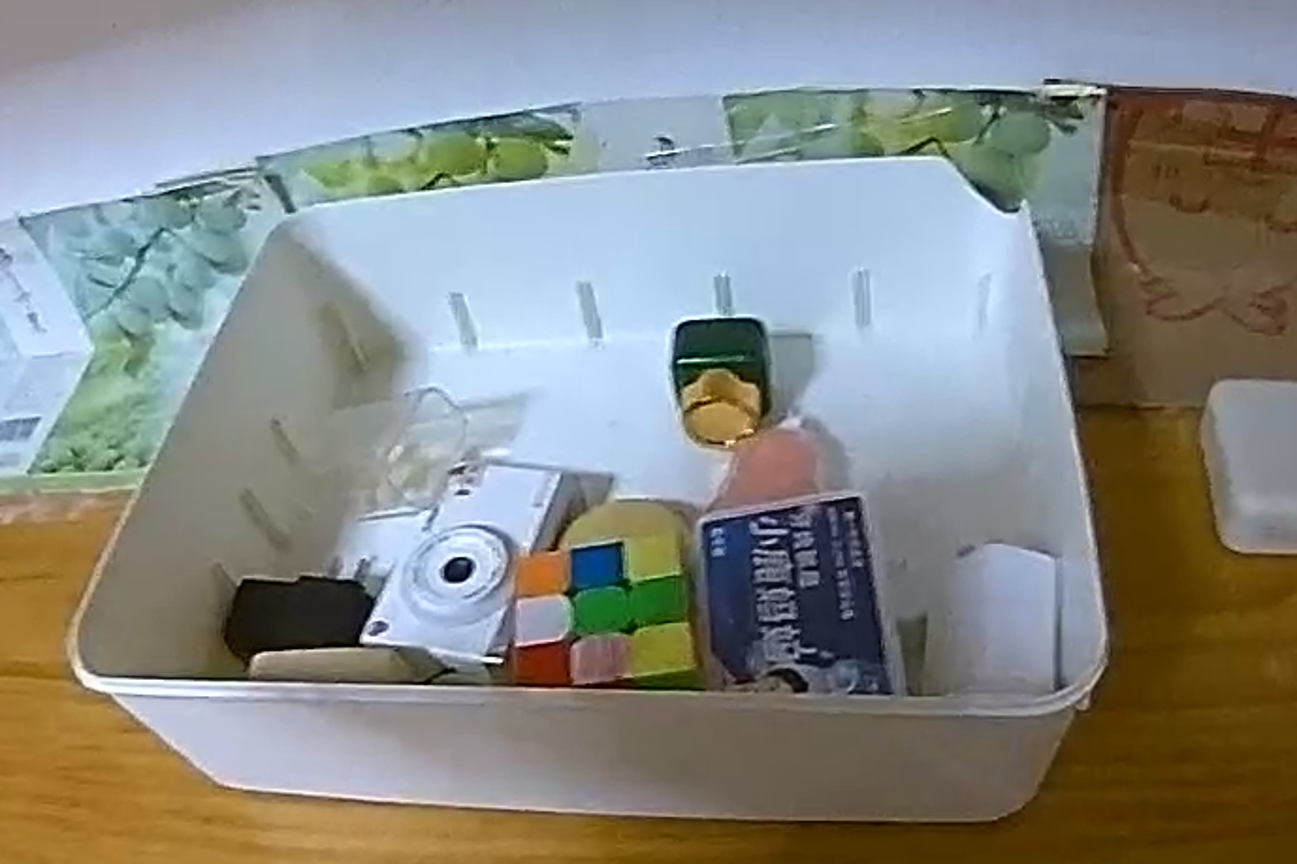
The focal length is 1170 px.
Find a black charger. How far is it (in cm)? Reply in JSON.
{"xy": [298, 616], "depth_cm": 42.5}
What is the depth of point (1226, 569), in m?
0.380
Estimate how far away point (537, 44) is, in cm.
44.3
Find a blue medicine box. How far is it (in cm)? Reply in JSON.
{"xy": [797, 597], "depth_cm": 35.1}
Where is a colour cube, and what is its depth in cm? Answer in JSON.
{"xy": [605, 612], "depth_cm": 35.8}
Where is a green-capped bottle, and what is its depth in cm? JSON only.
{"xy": [721, 371], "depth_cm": 44.6}
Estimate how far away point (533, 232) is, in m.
0.477
